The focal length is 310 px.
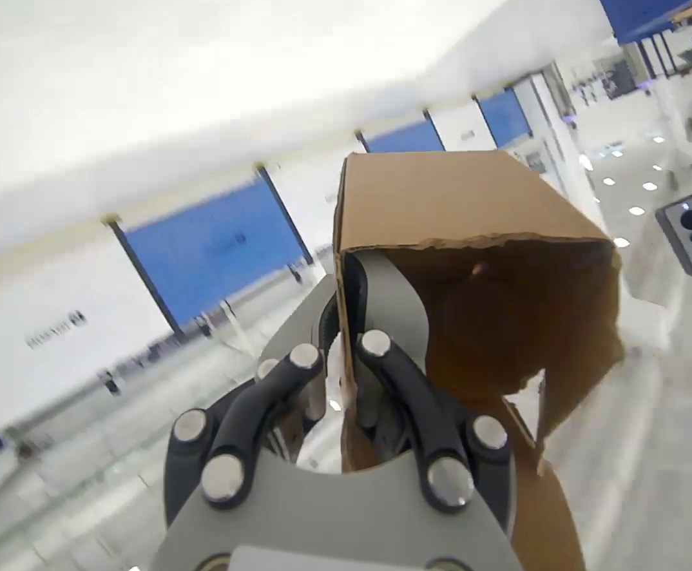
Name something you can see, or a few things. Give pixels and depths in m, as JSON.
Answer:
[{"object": "carton", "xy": [477, 220], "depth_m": 0.104}]

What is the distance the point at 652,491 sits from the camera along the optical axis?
3049 mm

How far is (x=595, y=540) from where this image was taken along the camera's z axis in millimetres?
2968

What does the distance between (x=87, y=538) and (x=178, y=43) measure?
21.018 feet

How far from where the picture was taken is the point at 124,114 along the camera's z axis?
1.120ft

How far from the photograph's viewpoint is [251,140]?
2591 millimetres

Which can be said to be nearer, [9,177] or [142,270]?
[9,177]

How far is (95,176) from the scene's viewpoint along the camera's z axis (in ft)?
5.876

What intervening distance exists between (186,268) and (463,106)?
15.600ft

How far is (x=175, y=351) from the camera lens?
497.3 cm

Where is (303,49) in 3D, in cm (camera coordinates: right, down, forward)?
(-5.6, -33.5, 41.2)

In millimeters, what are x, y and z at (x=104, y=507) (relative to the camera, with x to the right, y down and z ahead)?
(-3577, 3323, 4264)

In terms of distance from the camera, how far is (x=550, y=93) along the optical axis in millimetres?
4616

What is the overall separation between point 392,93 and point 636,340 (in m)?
4.251

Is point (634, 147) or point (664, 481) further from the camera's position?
point (634, 147)

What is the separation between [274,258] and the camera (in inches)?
132.60

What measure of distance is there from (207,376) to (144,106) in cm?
557.6

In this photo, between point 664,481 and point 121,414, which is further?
point 121,414
